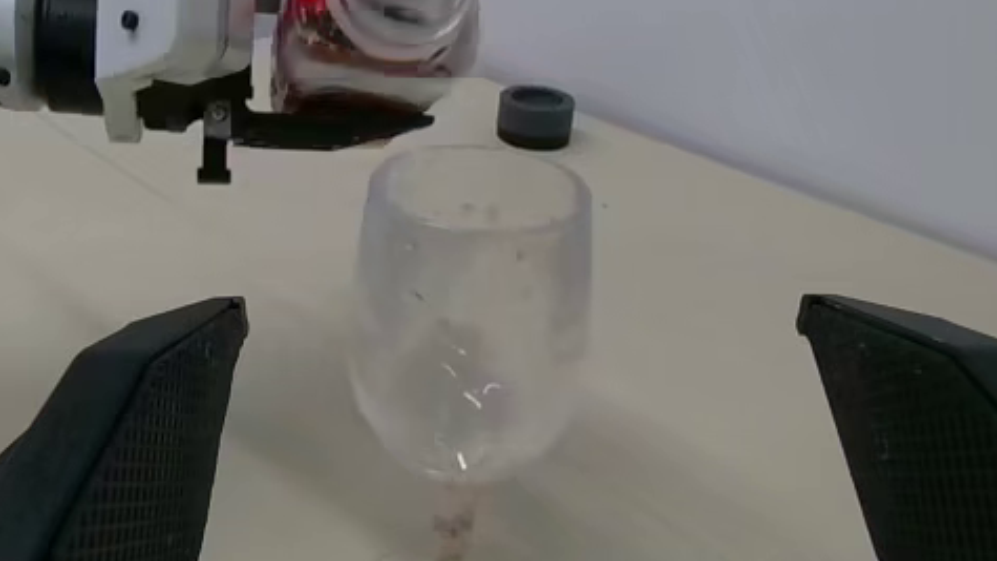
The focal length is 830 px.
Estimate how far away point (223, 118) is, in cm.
28.7
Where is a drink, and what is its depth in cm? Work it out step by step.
Position in the image: (330, 57)
Opposite edges: (282, 7), (479, 7)
Size in the image = 479 - 282 = 197 px
True size ~ 5.9 cm
Depth = focal length * true size / size in the image = 830 * 5.9 / 197 = 24.9 cm
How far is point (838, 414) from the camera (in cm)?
9.6
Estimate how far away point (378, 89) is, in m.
0.26
